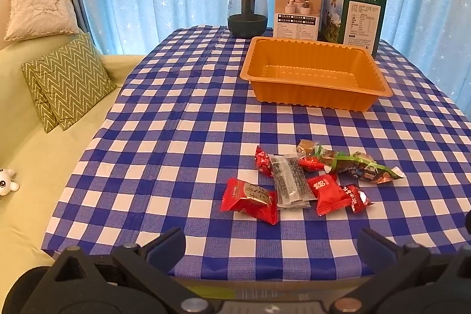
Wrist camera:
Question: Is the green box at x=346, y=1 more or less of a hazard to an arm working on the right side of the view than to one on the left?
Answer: More.

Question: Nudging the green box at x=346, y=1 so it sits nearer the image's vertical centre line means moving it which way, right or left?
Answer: Left.

